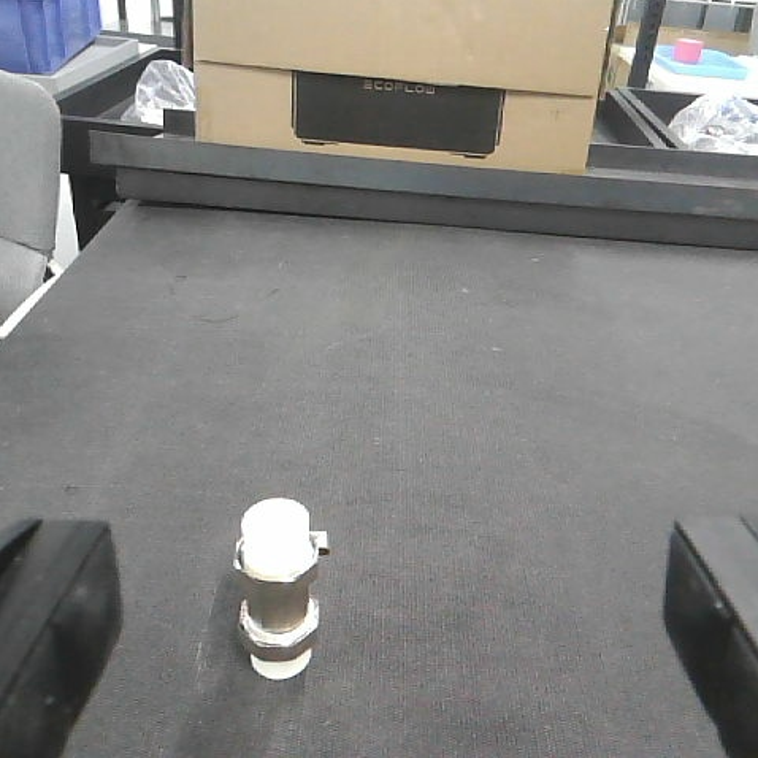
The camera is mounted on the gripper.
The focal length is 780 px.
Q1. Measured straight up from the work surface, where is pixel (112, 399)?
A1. approximately 0.0 centimeters

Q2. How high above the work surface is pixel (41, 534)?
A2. approximately 28.1 centimeters

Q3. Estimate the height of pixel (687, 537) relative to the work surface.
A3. approximately 29.0 centimeters

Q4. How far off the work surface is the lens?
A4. approximately 35.8 centimeters

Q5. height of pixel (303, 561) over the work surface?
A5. approximately 8.2 centimeters

